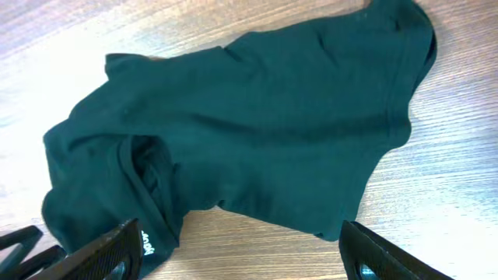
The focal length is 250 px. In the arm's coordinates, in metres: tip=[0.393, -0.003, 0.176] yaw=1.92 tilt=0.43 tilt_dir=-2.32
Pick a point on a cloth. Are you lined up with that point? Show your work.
Cloth: at (251, 127)
Spot straight below the gripper: (280, 166)
Error right in the image ≈ -0.029 m
Error up in the image ≈ 0.039 m
Image right, in the arm's axes = (cos(yaw), sin(yaw)) = (cos(1.92), sin(1.92)) = (-0.342, 0.940)
Image up, in the arm's axes = (-sin(yaw), cos(yaw)) = (-0.940, -0.342)
Move = error right × image right + error up × image up = -0.029 × (-0.342, 0.940) + 0.039 × (-0.940, -0.342) = (-0.027, -0.041) m
Goal = tip + move = (0.393, -0.003) + (-0.027, -0.041) = (0.366, -0.044) m
Distance to move = √((-0.027)² + (-0.041)²) = 0.049 m
Lined up (within 0.02 m)? 0.049 ≥ 0.02, so no
